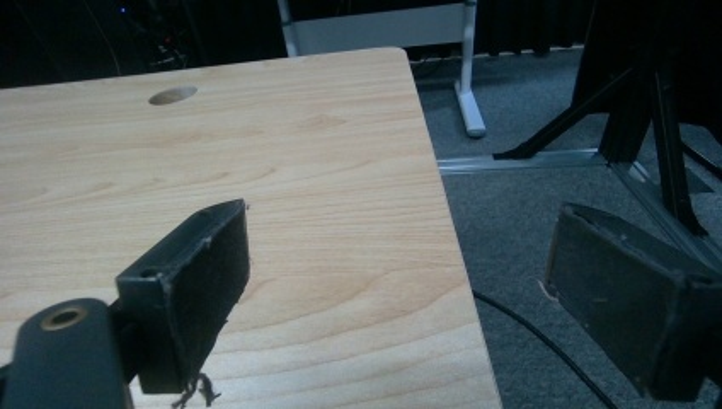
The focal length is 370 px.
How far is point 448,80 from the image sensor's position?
6.051ft

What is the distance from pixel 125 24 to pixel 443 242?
5.360 feet

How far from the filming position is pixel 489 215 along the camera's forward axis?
44.09 inches

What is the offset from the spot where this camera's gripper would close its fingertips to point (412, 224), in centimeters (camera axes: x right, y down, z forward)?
(1.9, 0.4, 8.7)

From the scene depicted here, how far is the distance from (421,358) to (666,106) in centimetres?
118.9

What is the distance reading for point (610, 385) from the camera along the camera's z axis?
68.9 cm

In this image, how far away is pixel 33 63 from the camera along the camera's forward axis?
4.532 feet

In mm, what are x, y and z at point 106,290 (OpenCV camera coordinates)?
(-126, 43, 182)

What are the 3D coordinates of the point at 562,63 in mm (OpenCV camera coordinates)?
(1050, -727, 1907)

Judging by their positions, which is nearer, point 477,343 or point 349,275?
point 477,343

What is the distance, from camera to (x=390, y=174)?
23.8 cm

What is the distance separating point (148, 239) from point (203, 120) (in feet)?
0.53

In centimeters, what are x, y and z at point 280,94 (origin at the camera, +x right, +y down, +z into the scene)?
(-8.0, -10.9, 36.8)

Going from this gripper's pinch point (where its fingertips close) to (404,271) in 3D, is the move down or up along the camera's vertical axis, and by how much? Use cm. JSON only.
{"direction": "down", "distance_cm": 2.5}

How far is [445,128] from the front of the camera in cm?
149.3

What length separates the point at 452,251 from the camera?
0.596 ft

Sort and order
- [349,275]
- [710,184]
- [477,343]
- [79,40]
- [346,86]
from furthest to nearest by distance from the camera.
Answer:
1. [79,40]
2. [710,184]
3. [346,86]
4. [349,275]
5. [477,343]

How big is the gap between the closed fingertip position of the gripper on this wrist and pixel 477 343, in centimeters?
6.7

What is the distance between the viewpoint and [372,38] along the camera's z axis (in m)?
1.39

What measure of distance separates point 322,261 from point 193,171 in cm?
14.1

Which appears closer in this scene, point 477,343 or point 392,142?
point 477,343

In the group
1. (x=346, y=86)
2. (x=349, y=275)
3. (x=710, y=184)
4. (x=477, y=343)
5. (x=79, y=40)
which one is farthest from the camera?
(x=79, y=40)

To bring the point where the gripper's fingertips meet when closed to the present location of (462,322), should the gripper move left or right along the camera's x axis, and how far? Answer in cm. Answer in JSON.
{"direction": "right", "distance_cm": 3.3}

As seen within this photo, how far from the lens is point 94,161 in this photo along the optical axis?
295 millimetres

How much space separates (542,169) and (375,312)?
127.9 cm

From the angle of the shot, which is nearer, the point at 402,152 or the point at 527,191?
the point at 402,152

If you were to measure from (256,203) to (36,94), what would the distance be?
0.42m
